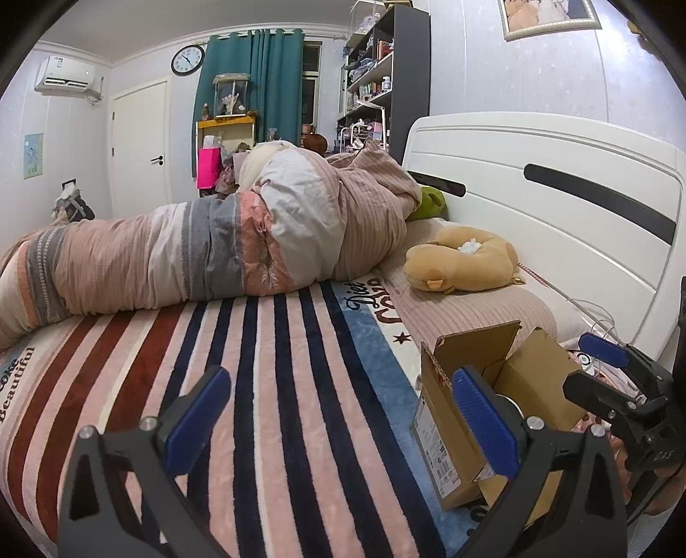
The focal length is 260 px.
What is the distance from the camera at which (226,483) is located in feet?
0.815

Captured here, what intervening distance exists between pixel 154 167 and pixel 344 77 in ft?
7.722

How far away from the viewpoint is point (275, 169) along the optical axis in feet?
2.012

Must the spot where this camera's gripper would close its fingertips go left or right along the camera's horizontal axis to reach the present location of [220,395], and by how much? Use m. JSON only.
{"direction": "left", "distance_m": 0.052}

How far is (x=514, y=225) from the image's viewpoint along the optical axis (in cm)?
69.9

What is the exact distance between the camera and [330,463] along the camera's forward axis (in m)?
0.299

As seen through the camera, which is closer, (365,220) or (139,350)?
(139,350)

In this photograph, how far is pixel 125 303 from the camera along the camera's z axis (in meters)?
0.502

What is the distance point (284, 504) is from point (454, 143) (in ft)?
4.207

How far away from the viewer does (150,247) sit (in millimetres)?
502

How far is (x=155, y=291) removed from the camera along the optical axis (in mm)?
524

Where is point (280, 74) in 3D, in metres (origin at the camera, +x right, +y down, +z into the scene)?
(-0.670, -2.323, 2.066)

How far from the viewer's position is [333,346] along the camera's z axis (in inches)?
20.56

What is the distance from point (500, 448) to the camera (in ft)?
0.216

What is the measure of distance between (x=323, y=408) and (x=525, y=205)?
79.6cm

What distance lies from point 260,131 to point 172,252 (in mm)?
2488

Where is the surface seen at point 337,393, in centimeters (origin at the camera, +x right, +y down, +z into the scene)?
(-0.8, 17.1, 41.5)

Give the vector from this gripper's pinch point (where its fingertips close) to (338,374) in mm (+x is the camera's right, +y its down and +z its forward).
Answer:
(-7, 115, 323)

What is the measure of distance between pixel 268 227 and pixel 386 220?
295 millimetres

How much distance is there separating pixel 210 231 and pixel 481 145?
38.29 inches

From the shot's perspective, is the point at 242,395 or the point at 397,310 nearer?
the point at 242,395

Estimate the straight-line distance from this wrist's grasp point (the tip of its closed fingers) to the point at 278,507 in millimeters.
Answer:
263

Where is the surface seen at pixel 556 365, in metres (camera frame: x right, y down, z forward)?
(0.276, 0.097, 0.245)

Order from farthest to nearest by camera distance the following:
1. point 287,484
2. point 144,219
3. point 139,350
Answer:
point 144,219
point 139,350
point 287,484

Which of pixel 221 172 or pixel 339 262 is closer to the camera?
pixel 339 262

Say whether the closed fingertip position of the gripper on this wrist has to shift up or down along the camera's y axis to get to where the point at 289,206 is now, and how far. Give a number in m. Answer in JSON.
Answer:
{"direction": "up", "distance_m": 0.225}

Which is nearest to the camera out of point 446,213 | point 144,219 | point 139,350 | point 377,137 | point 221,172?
point 139,350
